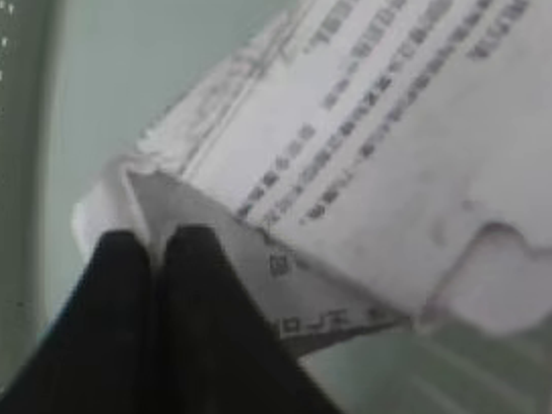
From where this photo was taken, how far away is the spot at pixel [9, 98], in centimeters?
~29 cm.
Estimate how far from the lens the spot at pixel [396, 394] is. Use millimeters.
~294 mm.
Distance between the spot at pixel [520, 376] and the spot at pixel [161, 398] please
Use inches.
~5 in.
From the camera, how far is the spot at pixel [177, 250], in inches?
~4 in.
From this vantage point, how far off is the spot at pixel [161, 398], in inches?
~5 in.
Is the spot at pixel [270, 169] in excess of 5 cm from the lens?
Yes.
